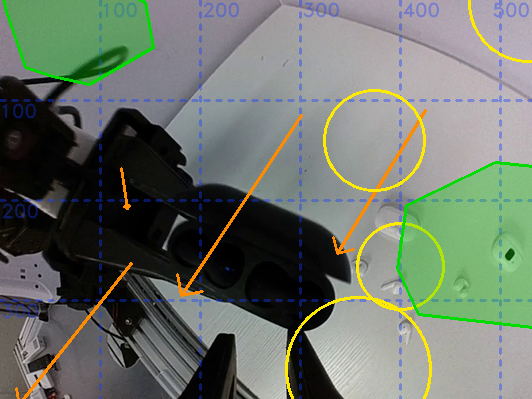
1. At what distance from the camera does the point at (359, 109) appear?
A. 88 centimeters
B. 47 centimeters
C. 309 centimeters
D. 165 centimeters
B
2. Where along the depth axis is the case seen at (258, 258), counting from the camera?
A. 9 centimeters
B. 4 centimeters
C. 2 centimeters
A
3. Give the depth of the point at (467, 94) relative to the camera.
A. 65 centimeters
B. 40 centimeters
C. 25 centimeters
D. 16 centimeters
B
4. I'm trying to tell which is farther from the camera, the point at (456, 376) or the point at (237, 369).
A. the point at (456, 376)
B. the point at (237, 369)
B
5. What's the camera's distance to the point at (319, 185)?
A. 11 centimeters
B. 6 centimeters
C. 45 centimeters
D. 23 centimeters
C
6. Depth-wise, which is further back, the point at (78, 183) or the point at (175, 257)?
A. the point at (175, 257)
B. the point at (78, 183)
B
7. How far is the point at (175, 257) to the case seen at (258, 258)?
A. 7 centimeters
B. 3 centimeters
B
